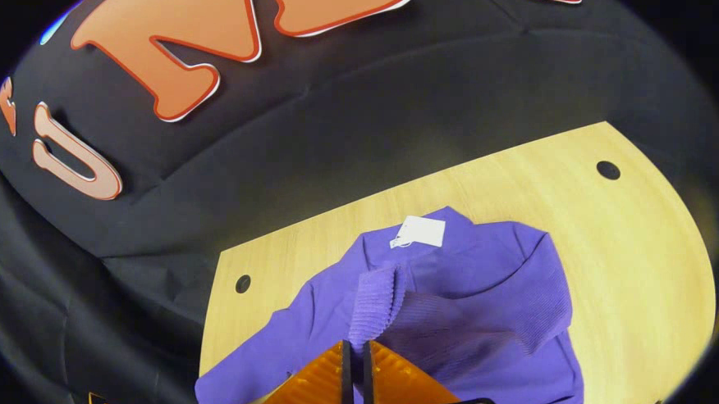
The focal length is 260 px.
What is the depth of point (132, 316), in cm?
68.1
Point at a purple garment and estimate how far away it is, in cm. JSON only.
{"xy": [492, 353], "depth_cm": 24.2}
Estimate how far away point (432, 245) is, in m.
0.419
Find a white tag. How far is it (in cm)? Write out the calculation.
Position in the image: (419, 232)
Endpoints: (398, 232), (444, 230)
Size in the image = sqrt((444 - 398)**2 + (232 - 230)**2) = 46 px
Physical size ~ 8.1 cm
Distance = focal length * physical size / size in the image = 260 * 8.1 / 46 = 45.8 cm
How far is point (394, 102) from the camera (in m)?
0.317
